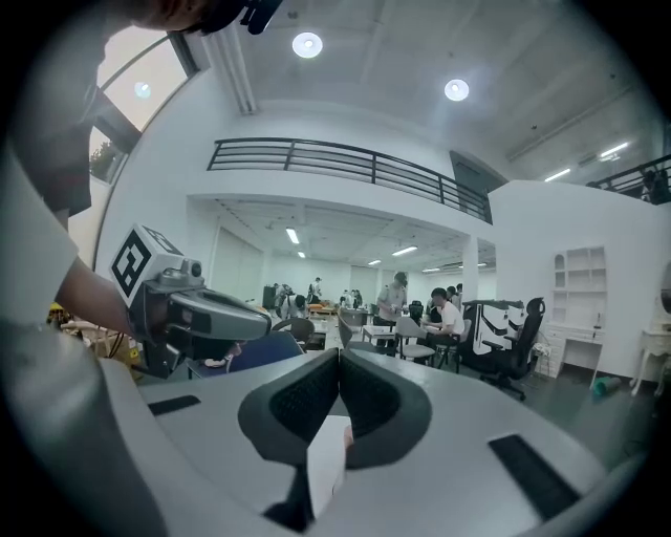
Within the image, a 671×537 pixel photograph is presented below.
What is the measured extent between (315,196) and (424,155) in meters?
3.195

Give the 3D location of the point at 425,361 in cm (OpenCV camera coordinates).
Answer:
(143.6, 152.8, 221.6)

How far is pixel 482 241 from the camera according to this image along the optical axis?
10.056 feet

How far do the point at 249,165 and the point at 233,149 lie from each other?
0.645 metres

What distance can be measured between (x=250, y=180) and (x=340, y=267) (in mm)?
5113

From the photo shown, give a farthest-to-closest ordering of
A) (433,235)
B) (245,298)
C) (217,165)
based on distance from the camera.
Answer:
(245,298) > (433,235) > (217,165)

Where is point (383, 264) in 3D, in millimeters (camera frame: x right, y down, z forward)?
(1963, -178, 6768)

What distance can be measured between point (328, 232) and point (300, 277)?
3082 millimetres

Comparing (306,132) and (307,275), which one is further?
(307,275)

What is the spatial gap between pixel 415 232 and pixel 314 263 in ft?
14.067

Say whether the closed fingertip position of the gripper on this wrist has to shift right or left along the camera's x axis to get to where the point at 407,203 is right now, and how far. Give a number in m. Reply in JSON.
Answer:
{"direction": "right", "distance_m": 1.252}

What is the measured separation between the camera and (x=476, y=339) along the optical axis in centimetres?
203.0

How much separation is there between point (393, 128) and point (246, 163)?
142.44 inches

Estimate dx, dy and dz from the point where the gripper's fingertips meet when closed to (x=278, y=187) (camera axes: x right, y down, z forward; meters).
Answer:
(-0.958, -1.373, 2.203)

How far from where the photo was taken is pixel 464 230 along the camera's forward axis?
9.323 ft

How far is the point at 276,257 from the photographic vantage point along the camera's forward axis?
6574 millimetres

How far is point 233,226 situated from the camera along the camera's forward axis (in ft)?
12.465

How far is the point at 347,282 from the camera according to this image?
22.711 feet

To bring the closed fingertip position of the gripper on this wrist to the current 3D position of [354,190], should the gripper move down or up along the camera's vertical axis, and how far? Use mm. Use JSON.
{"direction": "up", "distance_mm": 1361}

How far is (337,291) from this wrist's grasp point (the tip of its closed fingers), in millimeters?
6797

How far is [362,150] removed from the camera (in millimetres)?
2746

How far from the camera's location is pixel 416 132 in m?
3.184

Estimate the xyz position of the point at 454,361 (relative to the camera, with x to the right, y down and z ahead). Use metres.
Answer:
(2.193, 1.745, 2.347)

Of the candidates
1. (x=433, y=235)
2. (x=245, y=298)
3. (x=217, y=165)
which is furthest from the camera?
(x=245, y=298)

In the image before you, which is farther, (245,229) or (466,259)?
(245,229)

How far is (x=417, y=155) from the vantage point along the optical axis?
10.490 ft
